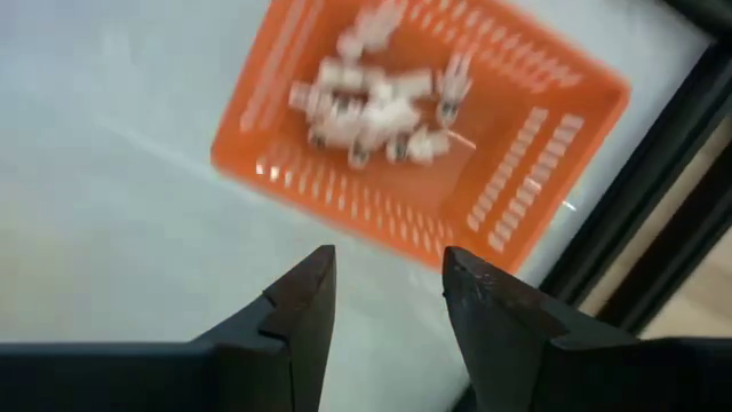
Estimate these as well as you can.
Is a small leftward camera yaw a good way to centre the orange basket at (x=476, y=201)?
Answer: no
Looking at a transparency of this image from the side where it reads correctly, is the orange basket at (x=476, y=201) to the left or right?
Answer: right
